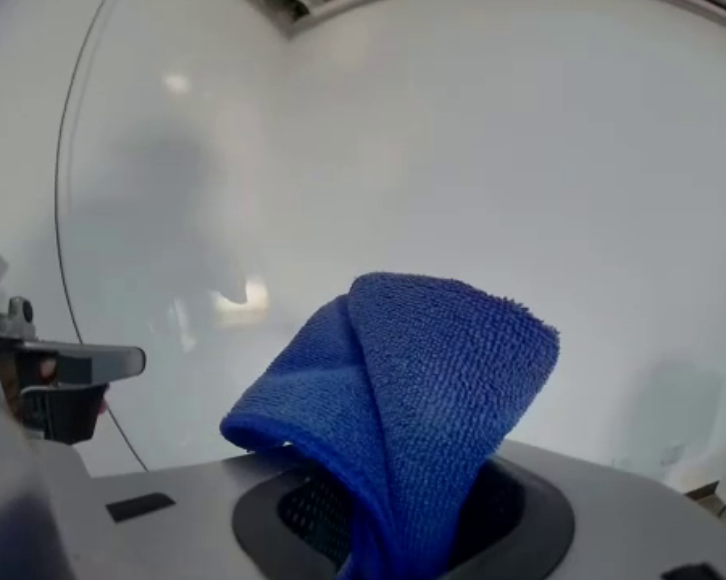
Check whether the distance from the camera to point column 567, row 265 is below 28 cm. True or false?
Answer:
False.
Verify: point column 568, row 324 has smaller depth from the camera than point column 446, row 381. True or false?
Answer:
False.
Looking at this photo, what's the depth of point column 615, row 339? Reply in plain English.
Answer:
It's 50.4 cm away.
the camera and point column 486, row 139 less than 50 cm apart? True or false?
Answer:
False.
Distance of point column 310, row 176 from camera < 40 cm? True or false?
Answer:
False.
Point column 499, row 140 — depth? Reply in plain English.
Answer:
64.4 cm or so.
Give the 3D distance separating point column 567, row 265 and point column 568, row 324. Reply in plain English.
Answer:
Around 18.8 cm, point to point.
What is the Euclidean distance between point column 446, row 381 and point column 310, row 176? Reply in plain English.
Answer:
Looks like 100.8 cm.
